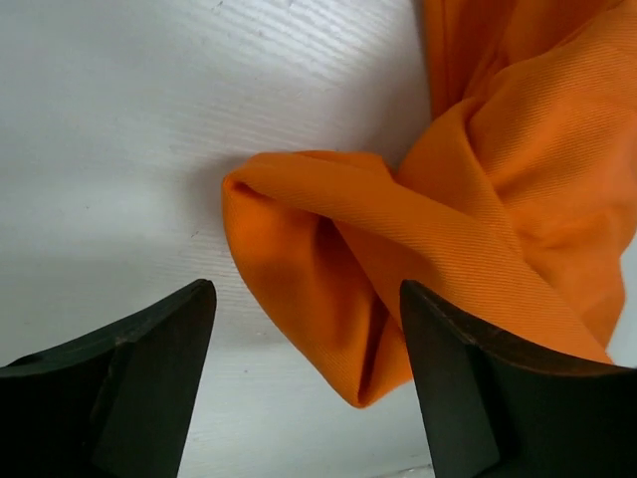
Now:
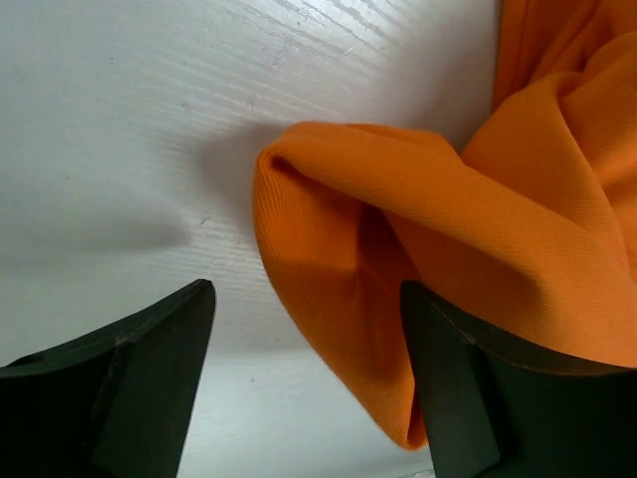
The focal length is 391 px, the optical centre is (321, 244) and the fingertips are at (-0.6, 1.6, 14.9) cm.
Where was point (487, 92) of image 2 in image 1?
[425, 115]
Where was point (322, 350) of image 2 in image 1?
[289, 332]
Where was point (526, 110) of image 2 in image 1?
[441, 132]
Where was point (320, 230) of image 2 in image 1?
[280, 238]
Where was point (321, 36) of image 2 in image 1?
[277, 85]
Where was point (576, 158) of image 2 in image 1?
[472, 168]
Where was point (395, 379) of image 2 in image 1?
[344, 348]
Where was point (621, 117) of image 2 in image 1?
[505, 133]
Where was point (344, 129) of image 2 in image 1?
[293, 157]
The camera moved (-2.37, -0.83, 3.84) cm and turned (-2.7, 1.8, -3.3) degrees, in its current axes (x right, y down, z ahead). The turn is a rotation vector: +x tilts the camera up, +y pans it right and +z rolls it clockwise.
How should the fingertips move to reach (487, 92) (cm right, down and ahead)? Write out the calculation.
In image 1: (425, 115)
Lens distortion: small
Corrected for the turn = (425, 115) rotated by (2.7, -1.8, 3.3) degrees = (421, 101)
Disparity in x = 421 - 487 = -66 px
Pixels from centre = 421 - 321 = 100 px
Depth = (focal length * move right - pixels from centre * move ahead) / disparity = (391 * (-2.37) - 100 * 3.84) / (-66) = (-926.67 - 384) / (-66) = -1310.67 / (-66) = 19.9 cm
Right of the camera = (x - centre x) * depth / focal length = (487 - 321) * 19.9 / 391 = 8.4 cm
Down from the camera = (y - centre y) * depth / focal length = (92 - 244) * 19.9 / 391 = -7.7 cm
Offset = (right, down, depth) - fingertips = (8.4, -7.7, 19.9) - (-0.6, 1.6, 14.9) = (9.0, -9.3, 5.0) cm
Between the fingers? no
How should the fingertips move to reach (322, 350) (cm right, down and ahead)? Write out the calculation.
In image 1: (289, 332)
Lens distortion: small
Corrected for the turn = (289, 332) rotated by (2.7, -1.8, 3.3) degrees = (272, 311)
Disparity in x = 272 - 322 = -50 px
Pixels from centre = 272 - 321 = -49 px
Depth = (focal length * move right - pixels from centre * move ahead) / disparity = (391 * (-2.37) - (-49) * 3.84) / (-50) = (-926.67 - (-188.16)) / (-50) = -738.51 / (-50) = 14.8 cm
Right of the camera = (x - centre x) * depth / focal length = (322 - 321) * 14.8 / 391 = 0.0 cm
Down from the camera = (y - centre y) * depth / focal length = (350 - 244) * 14.8 / 391 = 4.0 cm
Offset = (right, down, depth) - fingertips = (0.0, 4.0, 14.8) - (-0.6, 1.6, 14.9) = (0.6, 2.4, -0.1) cm
Between the fingers? maybe
